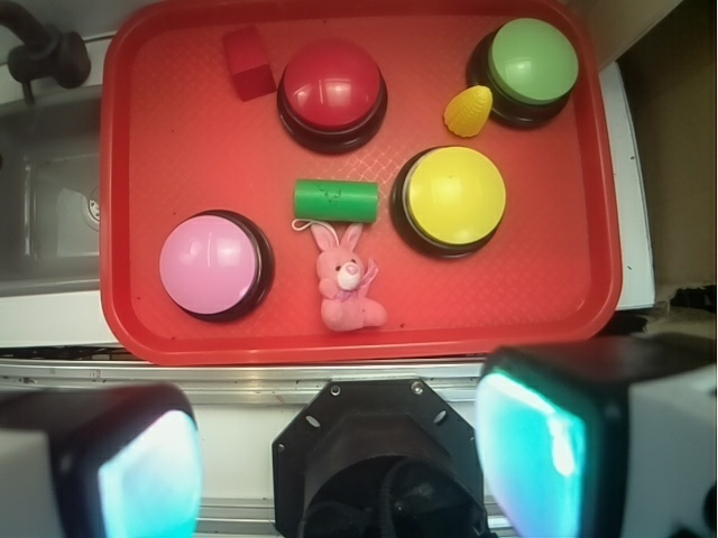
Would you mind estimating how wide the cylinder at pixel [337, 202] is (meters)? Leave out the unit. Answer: 0.030
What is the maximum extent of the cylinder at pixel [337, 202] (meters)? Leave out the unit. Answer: 0.062
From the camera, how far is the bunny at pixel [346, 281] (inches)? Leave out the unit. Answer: 10.5
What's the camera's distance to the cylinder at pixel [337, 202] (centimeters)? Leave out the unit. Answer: 27.1
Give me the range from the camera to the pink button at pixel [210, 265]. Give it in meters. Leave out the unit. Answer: 0.261
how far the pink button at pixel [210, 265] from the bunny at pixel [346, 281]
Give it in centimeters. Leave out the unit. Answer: 9.7
